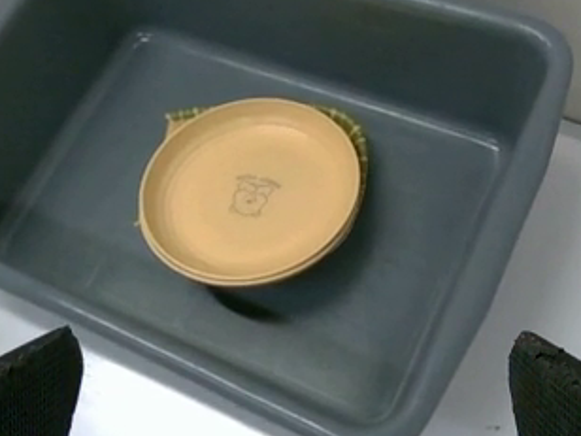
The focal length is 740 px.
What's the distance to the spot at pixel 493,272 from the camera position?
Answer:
about 50.5cm
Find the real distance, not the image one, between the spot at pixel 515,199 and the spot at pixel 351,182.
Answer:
about 16.7cm
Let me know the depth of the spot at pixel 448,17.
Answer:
about 61.0cm
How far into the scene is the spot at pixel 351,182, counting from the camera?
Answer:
about 65.1cm
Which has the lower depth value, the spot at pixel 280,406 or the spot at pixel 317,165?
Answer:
the spot at pixel 280,406
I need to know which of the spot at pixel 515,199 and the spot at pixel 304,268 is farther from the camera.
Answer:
the spot at pixel 304,268
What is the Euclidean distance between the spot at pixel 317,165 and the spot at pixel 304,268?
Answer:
about 11.1cm
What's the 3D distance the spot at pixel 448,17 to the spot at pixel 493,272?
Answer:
about 22.8cm
